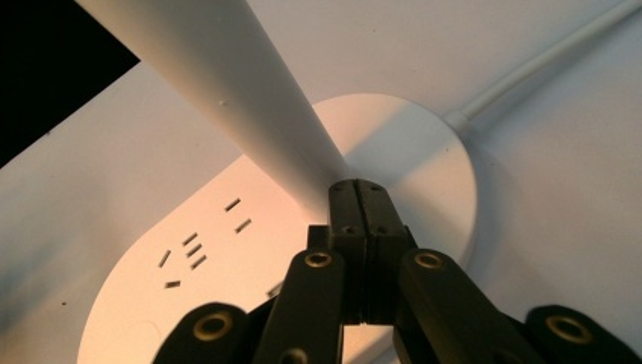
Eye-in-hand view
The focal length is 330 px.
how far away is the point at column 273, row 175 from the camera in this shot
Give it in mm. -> 91 mm.
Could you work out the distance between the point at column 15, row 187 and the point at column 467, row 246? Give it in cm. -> 36.0 cm.
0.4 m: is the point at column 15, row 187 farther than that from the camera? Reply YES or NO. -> NO.
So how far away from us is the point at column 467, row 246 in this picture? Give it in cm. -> 10.5 cm.
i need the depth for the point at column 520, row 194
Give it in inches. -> 5.3 in.
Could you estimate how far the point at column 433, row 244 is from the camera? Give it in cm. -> 10.8 cm.
